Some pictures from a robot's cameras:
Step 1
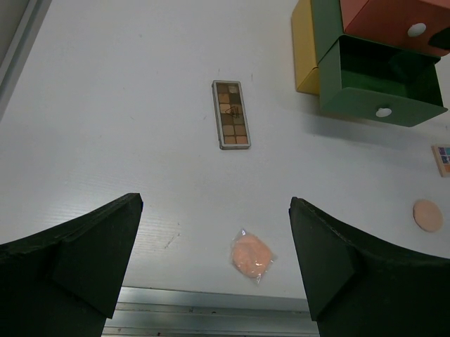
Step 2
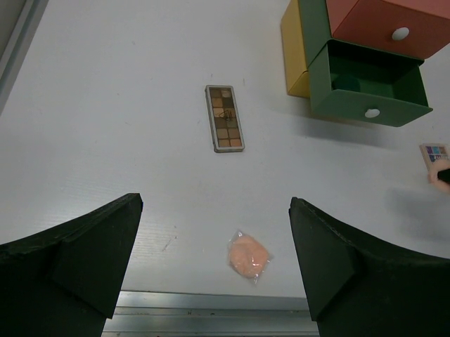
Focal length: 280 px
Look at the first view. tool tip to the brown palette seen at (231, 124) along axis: 11.0 inches
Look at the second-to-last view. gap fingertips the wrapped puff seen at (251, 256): 11.0 inches
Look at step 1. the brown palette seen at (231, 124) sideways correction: Right 0.6 inches
